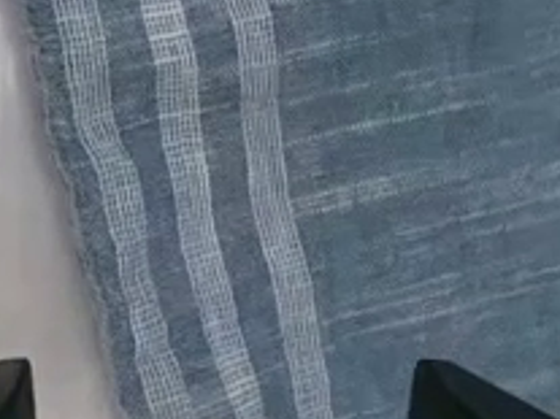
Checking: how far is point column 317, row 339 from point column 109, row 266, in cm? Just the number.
4.5
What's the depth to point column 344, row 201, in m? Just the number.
0.179
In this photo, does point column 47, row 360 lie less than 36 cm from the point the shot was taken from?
Yes
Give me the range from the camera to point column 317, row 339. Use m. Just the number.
0.179
